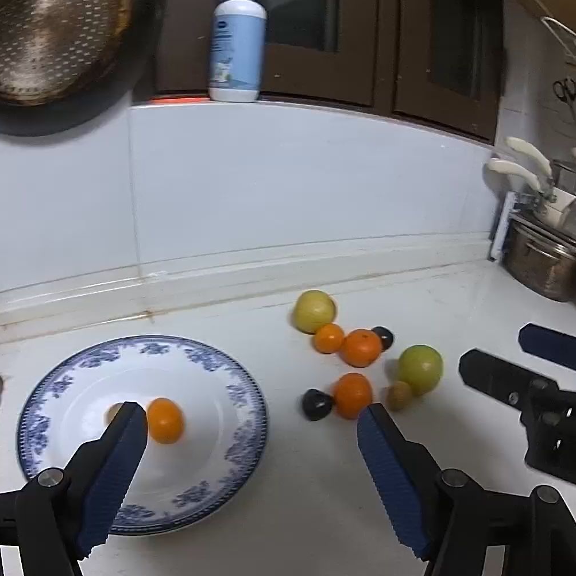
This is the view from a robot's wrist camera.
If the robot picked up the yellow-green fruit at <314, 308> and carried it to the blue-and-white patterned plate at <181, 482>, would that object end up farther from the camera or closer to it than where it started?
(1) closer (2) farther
1
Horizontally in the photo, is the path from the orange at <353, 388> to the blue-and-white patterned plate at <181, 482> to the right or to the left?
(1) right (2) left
2
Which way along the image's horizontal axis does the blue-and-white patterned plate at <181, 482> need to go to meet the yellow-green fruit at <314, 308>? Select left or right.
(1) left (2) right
2
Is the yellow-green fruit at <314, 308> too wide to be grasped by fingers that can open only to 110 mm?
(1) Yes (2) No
2
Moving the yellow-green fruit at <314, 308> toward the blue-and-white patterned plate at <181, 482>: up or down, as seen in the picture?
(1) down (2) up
1
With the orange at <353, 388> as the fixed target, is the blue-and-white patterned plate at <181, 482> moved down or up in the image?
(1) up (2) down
1
